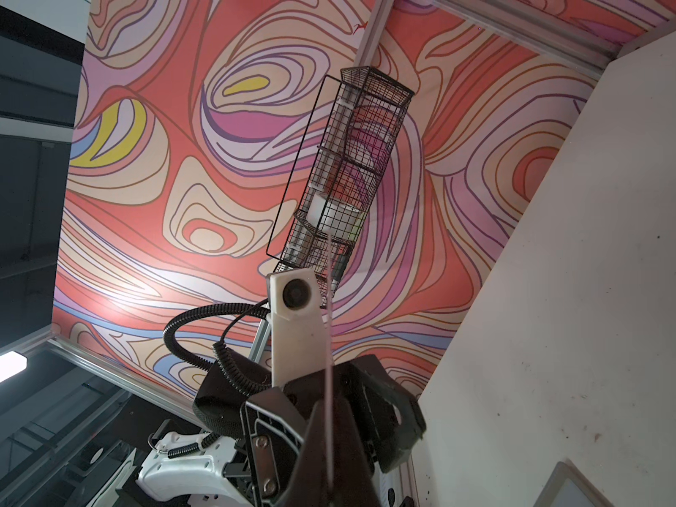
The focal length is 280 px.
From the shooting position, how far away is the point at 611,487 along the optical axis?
23.6 centimetres

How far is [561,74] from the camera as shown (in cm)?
51.2

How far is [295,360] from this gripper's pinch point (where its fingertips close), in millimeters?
118

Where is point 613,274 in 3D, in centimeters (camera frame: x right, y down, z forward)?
(29.1, 2.1, 30.7)

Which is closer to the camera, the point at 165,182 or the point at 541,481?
the point at 541,481

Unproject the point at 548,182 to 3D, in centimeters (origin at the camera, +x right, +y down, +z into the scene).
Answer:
(34.8, -11.1, 47.8)

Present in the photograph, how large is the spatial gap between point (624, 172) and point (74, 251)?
1.070m

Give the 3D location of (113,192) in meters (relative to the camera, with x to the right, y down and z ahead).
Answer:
(-0.525, -0.135, 0.652)

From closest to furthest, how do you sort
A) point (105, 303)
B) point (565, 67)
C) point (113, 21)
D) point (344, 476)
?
point (344, 476), point (565, 67), point (113, 21), point (105, 303)

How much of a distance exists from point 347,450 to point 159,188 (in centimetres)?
72.5

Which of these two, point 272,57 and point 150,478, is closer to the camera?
point 150,478

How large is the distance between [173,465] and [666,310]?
52.9 centimetres

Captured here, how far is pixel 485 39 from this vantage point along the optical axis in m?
0.515

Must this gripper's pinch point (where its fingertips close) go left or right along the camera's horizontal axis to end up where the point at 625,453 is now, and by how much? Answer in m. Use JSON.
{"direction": "right", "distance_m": 0.236}

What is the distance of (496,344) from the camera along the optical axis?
439mm

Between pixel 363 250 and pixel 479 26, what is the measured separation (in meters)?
0.439

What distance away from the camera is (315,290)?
21.3cm

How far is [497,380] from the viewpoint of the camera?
16.03 inches

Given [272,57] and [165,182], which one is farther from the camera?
[165,182]

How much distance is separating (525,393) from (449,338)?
29.4cm

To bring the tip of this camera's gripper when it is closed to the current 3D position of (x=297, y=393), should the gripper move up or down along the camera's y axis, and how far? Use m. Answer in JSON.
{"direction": "down", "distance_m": 0.038}

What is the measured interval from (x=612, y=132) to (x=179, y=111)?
0.745 meters

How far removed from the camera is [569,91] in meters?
0.516

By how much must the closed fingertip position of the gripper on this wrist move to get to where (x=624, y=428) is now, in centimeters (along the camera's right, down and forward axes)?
(24.2, 8.6, 14.8)

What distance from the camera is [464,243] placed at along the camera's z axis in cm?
59.8

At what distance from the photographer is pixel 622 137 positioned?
0.368 m

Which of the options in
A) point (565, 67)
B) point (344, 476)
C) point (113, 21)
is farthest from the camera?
point (113, 21)
